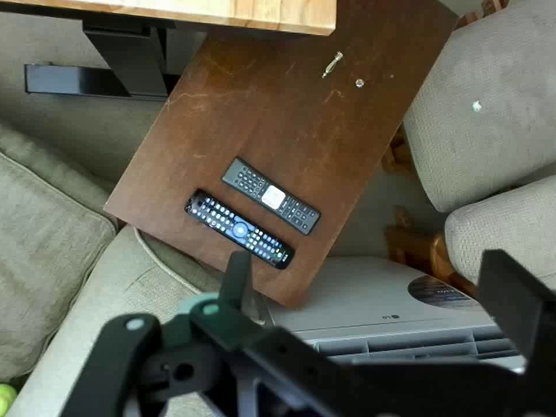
<question>Which is nearer to us in this shot, the spot at pixel (39, 211) or the spot at pixel (53, 111)?</question>
<answer>the spot at pixel (39, 211)</answer>
<question>Guess how far the spot at pixel (252, 147) is from the lens.</question>
<answer>76.5 centimetres</answer>
<question>Would the spot at pixel (441, 159) be farther from the viewpoint than the spot at pixel (291, 30)? (Y/N)</question>
<answer>Y</answer>
<question>Compute the depth of the spot at pixel (218, 174) in camera coordinates.</question>
<answer>75.7 centimetres</answer>
<question>In three-dimensional space, how far apart are the spot at pixel (218, 174) and the spot at pixel (39, 211)?</question>
<answer>36.2 centimetres</answer>
